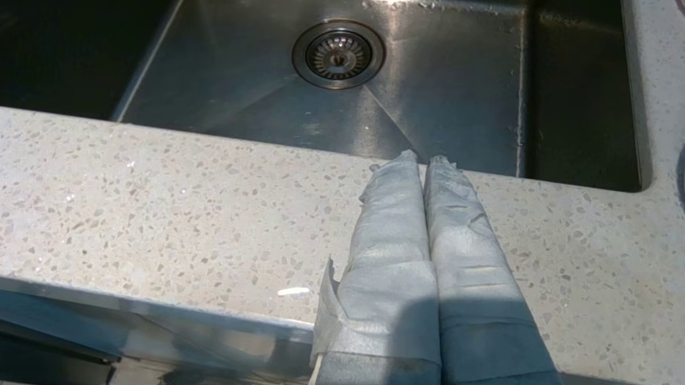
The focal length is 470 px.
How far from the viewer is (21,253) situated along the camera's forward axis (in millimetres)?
240

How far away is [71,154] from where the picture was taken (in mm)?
266

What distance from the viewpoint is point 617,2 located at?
12.47 inches

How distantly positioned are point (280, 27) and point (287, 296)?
47.6cm

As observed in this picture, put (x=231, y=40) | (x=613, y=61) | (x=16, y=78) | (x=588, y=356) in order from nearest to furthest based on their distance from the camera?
1. (x=588, y=356)
2. (x=613, y=61)
3. (x=16, y=78)
4. (x=231, y=40)

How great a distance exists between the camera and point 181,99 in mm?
565

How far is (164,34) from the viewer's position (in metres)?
0.616

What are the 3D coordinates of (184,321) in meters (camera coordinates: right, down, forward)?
(-0.081, 0.067, 0.243)

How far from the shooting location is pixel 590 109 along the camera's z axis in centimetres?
33.1

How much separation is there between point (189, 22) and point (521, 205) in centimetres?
54.4

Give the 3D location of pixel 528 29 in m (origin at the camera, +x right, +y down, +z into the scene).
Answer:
(0.234, -0.206, 0.571)

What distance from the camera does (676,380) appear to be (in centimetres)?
18.8

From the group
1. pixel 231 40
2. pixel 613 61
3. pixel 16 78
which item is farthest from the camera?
pixel 231 40

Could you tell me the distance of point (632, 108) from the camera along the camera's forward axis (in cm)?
26.7

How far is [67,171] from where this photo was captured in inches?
10.26

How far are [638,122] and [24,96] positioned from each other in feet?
1.617

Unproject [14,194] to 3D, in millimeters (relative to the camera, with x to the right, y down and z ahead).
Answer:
(-174, 1, 256)

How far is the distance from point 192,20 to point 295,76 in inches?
7.00

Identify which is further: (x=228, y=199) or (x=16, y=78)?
(x=16, y=78)

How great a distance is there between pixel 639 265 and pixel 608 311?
0.097ft

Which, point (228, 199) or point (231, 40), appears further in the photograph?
point (231, 40)

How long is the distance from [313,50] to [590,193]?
43.0 cm

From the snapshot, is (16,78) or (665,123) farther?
(16,78)
